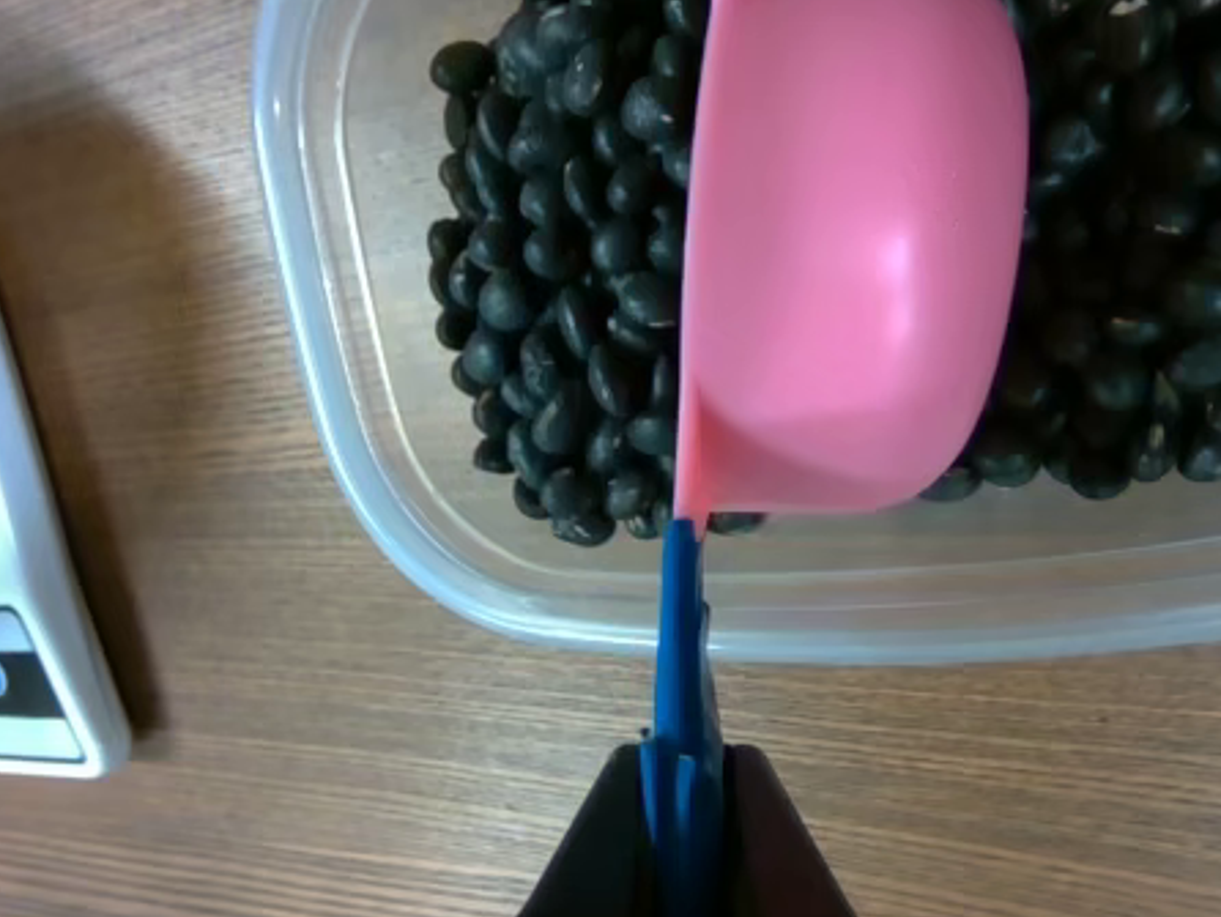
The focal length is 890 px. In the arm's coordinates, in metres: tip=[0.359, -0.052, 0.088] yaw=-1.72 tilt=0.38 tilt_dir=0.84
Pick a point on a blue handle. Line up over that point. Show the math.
Blue handle: pixel (685, 748)
Going straight down, the gripper lands at: (844, 527)
Offset right in the image ≈ 0.004 m
Offset up in the image ≈ 0.013 m (as if seen from straight overhead; perspective puts the point's pixel below the landing spot)
Image right, in the arm's axes = (cos(yaw), sin(yaw)) = (cos(-1.72), sin(-1.72)) = (-0.149, -0.989)
Image up, in the arm's axes = (-sin(yaw), cos(yaw)) = (0.989, -0.149)
Move = offset right · image right + offset up · image up = 0.004 · (-0.149, -0.989) + 0.013 · (0.989, -0.149) = (0.012, -0.006) m
Goal = tip + move = (0.359, -0.052) + (0.012, -0.006) = (0.371, -0.058) m
Distance to move = √(0.012² + (-0.006)²) = 0.013 m
Lined up already (within 0.02 m)? 0.013 < 0.02, so yes
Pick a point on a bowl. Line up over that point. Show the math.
Bowl: pixel (1025, 573)
Going straight down, the gripper lands at: (844, 527)
Offset right in the image ≈ 0.036 m
Offset up in the image ≈ -0.006 m
Image right, in the arm's axes = (cos(yaw), sin(yaw)) = (cos(-1.72), sin(-1.72)) = (-0.149, -0.989)
Image up, in the arm's axes = (-sin(yaw), cos(yaw)) = (0.989, -0.149)
Move = offset right · image right + offset up · image up = 0.036 · (-0.149, -0.989) + (-0.006) · (0.989, -0.149) = (-0.011, -0.035) m
Goal = tip + move = (0.359, -0.052) + (-0.011, -0.035) = (0.348, -0.087) m
Distance to move = √((-0.011)² + (-0.035)²) = 0.037 m
Lined up already (within 0.02 m)? 0.037 ≥ 0.02, so no
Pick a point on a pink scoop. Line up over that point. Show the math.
Pink scoop: pixel (860, 124)
Going straight down, the gripper lands at: (844, 527)
Offset right in the image ≈ 0.011 m
Offset up in the image ≈ 0.069 m
Image right, in the arm's axes = (cos(yaw), sin(yaw)) = (cos(-1.72), sin(-1.72)) = (-0.149, -0.989)
Image up, in the arm's axes = (-sin(yaw), cos(yaw)) = (0.989, -0.149)
Move = offset right · image right + offset up · image up = 0.011 · (-0.149, -0.989) + 0.069 · (0.989, -0.149) = (0.067, -0.021) m
Goal = tip + move = (0.359, -0.052) + (0.067, -0.021) = (0.426, -0.073) m
Distance to move = √(0.067² + (-0.021)²) = 0.070 m
Lined up already (within 0.02 m)? 0.070 ≥ 0.02, so no
